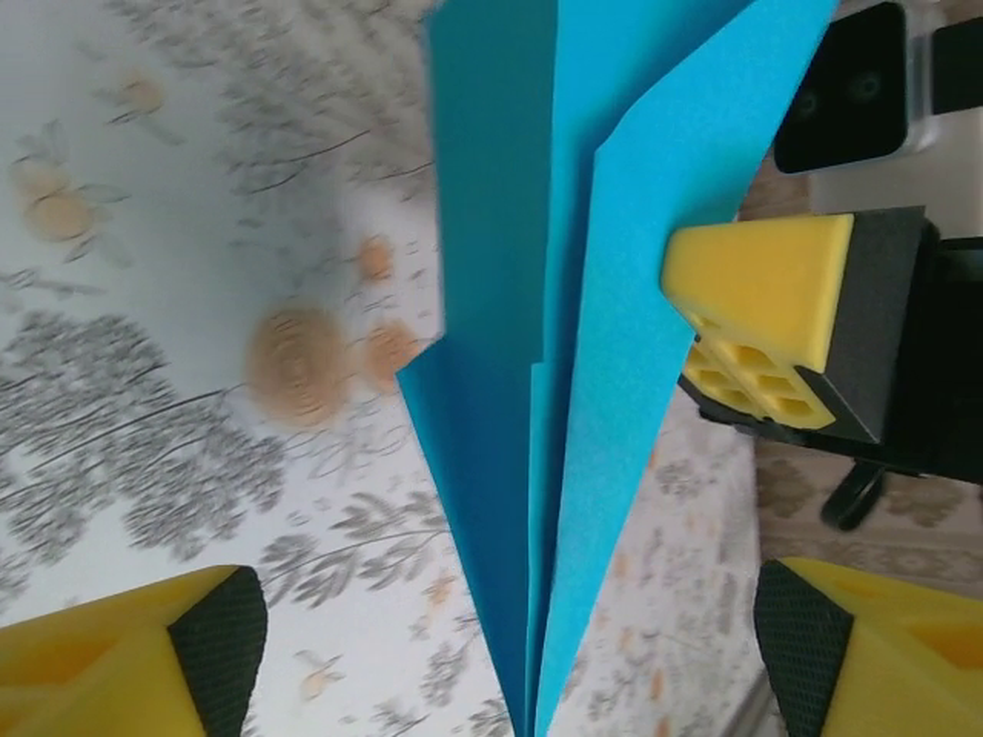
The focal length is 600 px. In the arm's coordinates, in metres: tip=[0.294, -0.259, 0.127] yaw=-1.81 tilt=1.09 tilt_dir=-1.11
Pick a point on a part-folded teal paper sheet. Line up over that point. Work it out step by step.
Part-folded teal paper sheet: at (538, 399)
Spot straight below the gripper: (157, 541)
Error right in the picture ≈ 0.021 m
Error up in the picture ≈ 0.032 m
Picture right, in the arm's axes = (cos(yaw), sin(yaw)) = (cos(-1.81), sin(-1.81)) = (-0.237, -0.972)
Picture up, in the arm's axes = (-sin(yaw), cos(yaw)) = (0.972, -0.237)
Move = error right · picture right + error up · picture up = 0.021 · (-0.237, -0.972) + 0.032 · (0.972, -0.237) = (0.026, -0.028) m
Target = tip + move = (0.294, -0.259) + (0.026, -0.028) = (0.320, -0.287) m
Length of the move = √(0.026² + (-0.028)²) = 0.038 m
Already lined up (within 0.02 m)? 0.038 ≥ 0.02, so no
